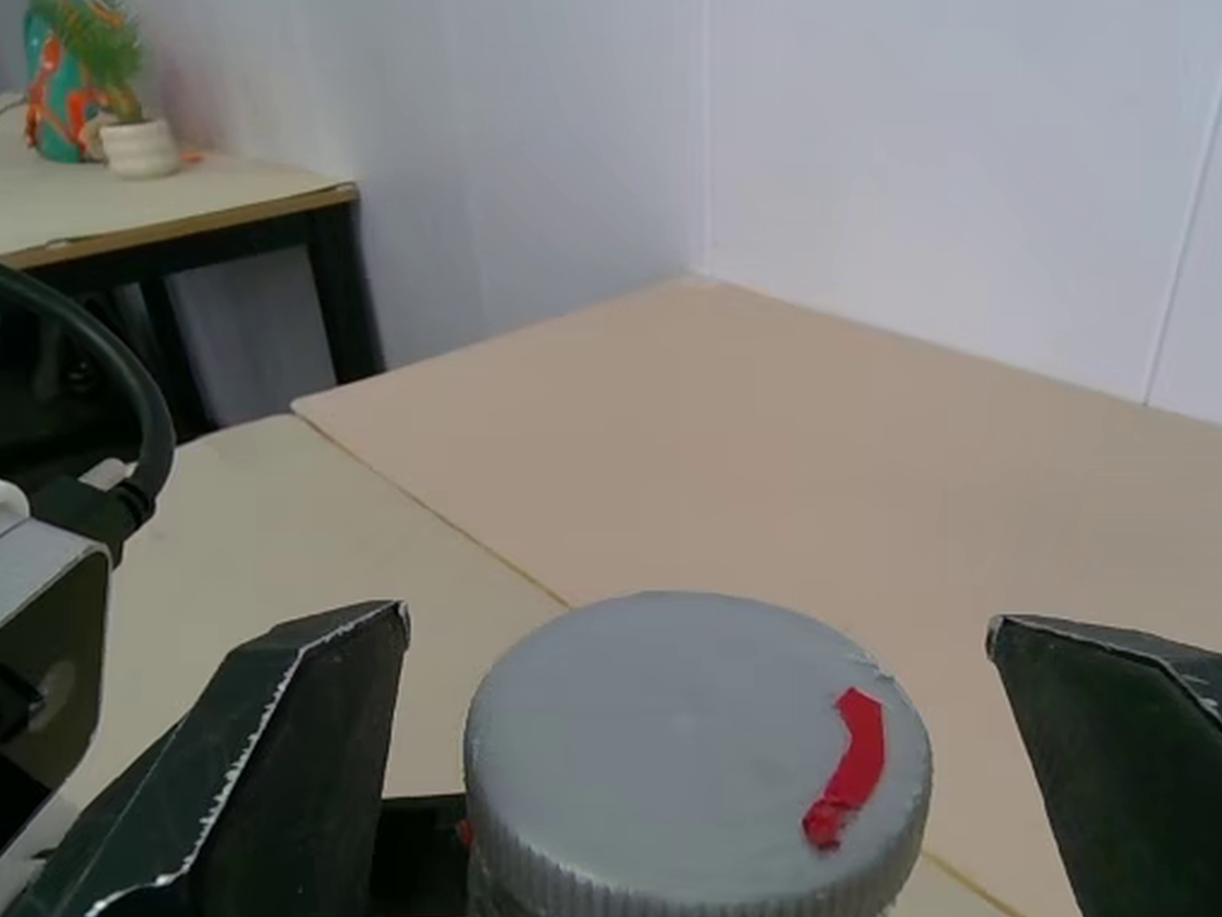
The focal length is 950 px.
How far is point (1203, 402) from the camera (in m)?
0.56
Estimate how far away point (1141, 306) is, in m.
0.56
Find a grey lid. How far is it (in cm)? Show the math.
Position in the image: (654, 740)
Edges: (466, 780), (930, 780)
Span in the image = 930 − 466 = 464 px
Physical span ≈ 4.1 cm
Distance = focal length × physical span / span in the image = 950 × 4.1 / 464 = 8.4 cm
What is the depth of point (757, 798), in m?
0.08
